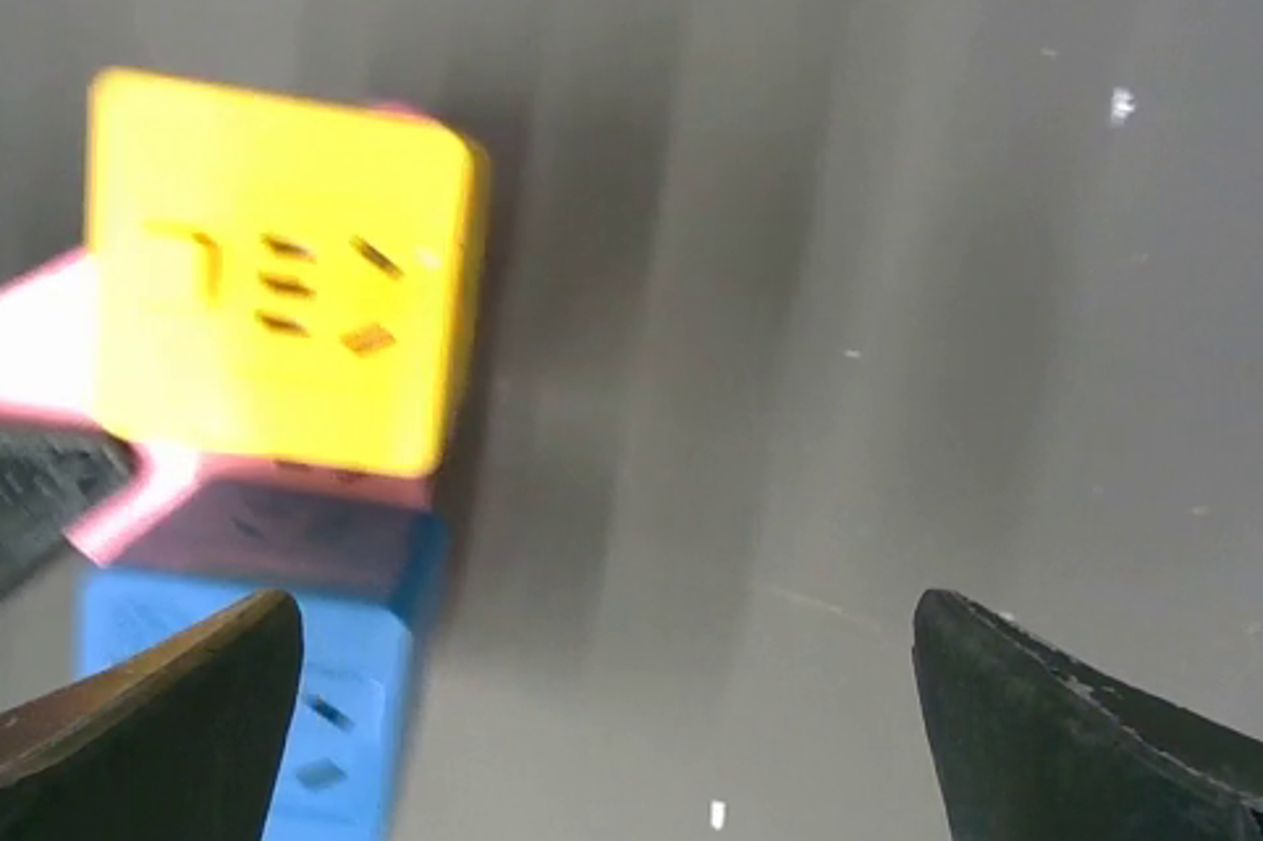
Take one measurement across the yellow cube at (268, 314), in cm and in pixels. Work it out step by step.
Actual span ≈ 5.9 cm
Opposite edges: (250, 454), (296, 101)
Span in the image = √((296 - 250)² + (454 - 101)²) = 356 px
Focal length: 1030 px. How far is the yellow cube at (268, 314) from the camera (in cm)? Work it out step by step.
Depth = focal length · actual span / span in the image = 1030 · 5.9 / 356 = 17.1 cm
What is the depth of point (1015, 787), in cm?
11.2
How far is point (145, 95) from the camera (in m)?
0.16
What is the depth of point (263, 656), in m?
0.13
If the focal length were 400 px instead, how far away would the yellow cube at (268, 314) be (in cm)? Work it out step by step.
Depth = focal length · actual span / span in the image = 400 · 5.9 / 356 = 6.6 cm
